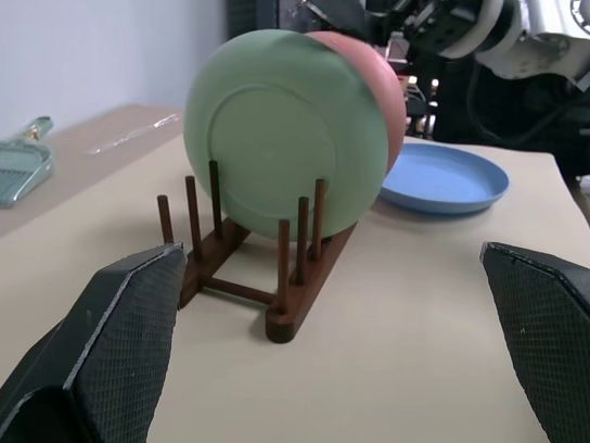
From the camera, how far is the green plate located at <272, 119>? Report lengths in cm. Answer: 32.8 centimetres
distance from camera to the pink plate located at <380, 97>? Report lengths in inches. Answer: 13.5 inches
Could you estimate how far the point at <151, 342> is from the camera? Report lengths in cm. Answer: 8.0 centimetres
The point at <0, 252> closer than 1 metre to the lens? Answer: yes
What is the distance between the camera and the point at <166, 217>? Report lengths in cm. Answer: 35.6 centimetres
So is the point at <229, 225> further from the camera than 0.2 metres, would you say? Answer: yes
